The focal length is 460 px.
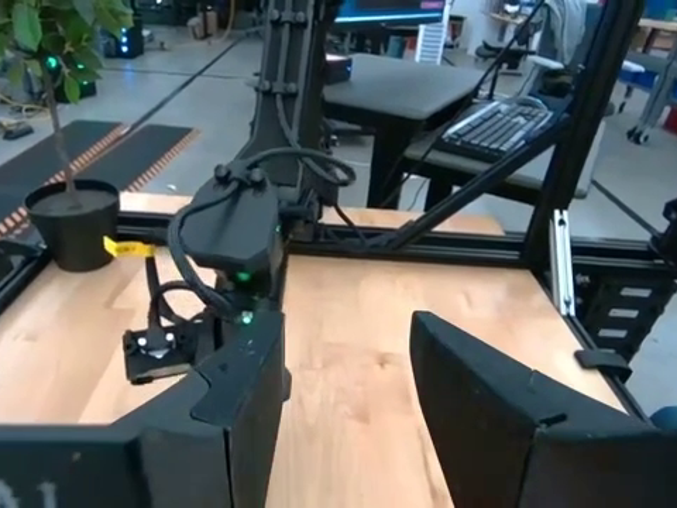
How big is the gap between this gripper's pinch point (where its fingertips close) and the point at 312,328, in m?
0.46

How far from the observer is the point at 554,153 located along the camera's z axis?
0.64 m

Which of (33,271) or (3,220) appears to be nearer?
(33,271)

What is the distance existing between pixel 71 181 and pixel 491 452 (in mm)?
659

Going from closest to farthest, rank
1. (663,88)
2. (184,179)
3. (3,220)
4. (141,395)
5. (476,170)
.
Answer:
(141,395) → (476,170) → (3,220) → (184,179) → (663,88)

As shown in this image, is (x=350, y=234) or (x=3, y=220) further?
(x=3, y=220)

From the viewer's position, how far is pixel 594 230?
8.702ft

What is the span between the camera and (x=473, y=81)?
1232 mm

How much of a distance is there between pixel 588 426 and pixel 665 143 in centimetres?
501.9

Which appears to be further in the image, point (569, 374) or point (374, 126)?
point (374, 126)

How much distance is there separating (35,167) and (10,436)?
3.42 m

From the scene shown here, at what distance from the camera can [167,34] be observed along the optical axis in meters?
5.82

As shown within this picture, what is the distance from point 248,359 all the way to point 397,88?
1117 mm

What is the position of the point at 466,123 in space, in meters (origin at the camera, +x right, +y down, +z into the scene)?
(0.282, -0.291, 1.041)

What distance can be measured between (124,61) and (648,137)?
548.1cm

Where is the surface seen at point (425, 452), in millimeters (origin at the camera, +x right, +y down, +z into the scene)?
(80, 184, 428)

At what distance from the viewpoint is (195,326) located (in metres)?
0.33

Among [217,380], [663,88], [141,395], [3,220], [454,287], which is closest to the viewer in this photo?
[217,380]

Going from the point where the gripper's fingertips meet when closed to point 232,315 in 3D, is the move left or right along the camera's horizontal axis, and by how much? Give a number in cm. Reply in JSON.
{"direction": "left", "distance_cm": 8.0}

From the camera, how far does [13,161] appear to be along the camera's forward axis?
9.320ft

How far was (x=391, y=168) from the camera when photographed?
98.6 centimetres

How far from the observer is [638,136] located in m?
4.10

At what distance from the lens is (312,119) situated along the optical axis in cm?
41.8

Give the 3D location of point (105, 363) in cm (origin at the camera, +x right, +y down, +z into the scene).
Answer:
(-25.4, 11.9, 47.6)

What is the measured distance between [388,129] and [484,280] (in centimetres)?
41.2

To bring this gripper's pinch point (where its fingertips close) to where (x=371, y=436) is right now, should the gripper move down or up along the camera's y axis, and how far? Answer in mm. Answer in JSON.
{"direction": "down", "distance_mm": 154}

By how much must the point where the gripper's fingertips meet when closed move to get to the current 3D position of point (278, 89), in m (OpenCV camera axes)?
(-0.053, -0.159, 0.273)
